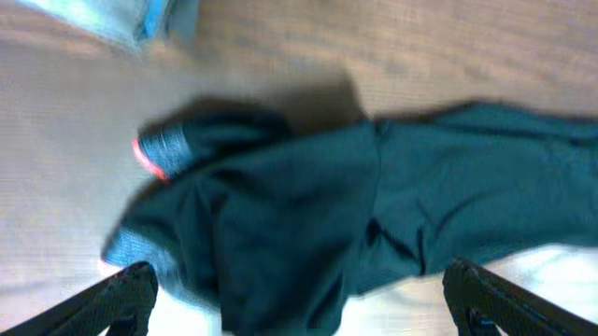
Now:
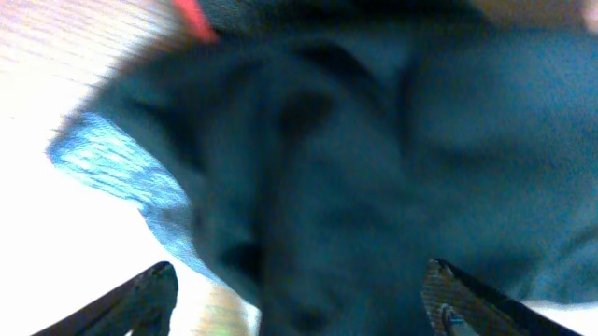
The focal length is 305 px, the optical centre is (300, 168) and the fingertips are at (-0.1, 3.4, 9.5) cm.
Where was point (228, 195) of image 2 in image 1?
[195, 252]
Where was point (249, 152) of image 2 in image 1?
[200, 228]
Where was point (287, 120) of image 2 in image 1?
[214, 207]
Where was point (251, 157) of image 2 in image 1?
[202, 230]
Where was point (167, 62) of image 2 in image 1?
[151, 196]
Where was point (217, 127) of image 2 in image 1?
[182, 220]
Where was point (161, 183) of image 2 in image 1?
[161, 256]
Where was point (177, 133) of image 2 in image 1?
[163, 227]
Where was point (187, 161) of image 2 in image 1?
[171, 240]
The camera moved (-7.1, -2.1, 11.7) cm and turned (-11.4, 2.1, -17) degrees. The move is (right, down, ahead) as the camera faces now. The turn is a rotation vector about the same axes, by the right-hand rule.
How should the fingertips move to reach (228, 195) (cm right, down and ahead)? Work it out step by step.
In image 1: (195, 252)
Lens distortion: small
With the camera's turn undone = (195, 252) rotated by (11.4, -2.1, 17) degrees = (174, 156)
Shift in x = 174 - 228 = -54 px
Pixels from centre = 174 - 300 = -126 px
Depth = (focal length · move right - pixels from centre · move ahead) / shift = (305 · (-7.1) - (-126) · 11.7) / (-54) = (-2165.5 - (-1474.2)) / (-54) = -691.3 / (-54) = 12.8 cm
Right of the camera = (x - centre x) · depth / focal length = (228 - 300) · 12.8 / 305 = -3.0 cm
Down from the camera = (y - centre y) · depth / focal length = (195 - 168) · 12.8 / 305 = 1.1 cm
From the fingertips = (right, down, depth) - fingertips = (-3.0, 1.1, 12.8) - (-0.1, 3.4, 9.5) = (-2.9, -2.3, 3.3) cm
Between the fingers? no
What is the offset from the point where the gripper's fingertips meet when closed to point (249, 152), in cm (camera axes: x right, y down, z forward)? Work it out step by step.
In image 1: (200, 228)
Lens distortion: small
With the camera's turn undone = (200, 228) rotated by (11.4, -2.1, 17) degrees = (184, 134)
Shift in x = 184 - 249 = -65 px
Pixels from centre = 184 - 300 = -116 px
Depth = (focal length · move right - pixels from centre · move ahead) / shift = (305 · (-7.1) - (-116) · 11.7) / (-65) = (-2165.5 - (-1357.2)) / (-65) = -808.3 / (-65) = 12.4 cm
Right of the camera = (x - centre x) · depth / focal length = (249 - 300) · 12.4 / 305 = -2.1 cm
Down from the camera = (y - centre y) · depth / focal length = (152 - 168) · 12.4 / 305 = -0.7 cm
From the fingertips = (right, down, depth) - fingertips = (-2.1, -0.7, 12.4) - (-0.1, 3.4, 9.5) = (-2.0, -4.1, 2.9) cm
Between the fingers? no
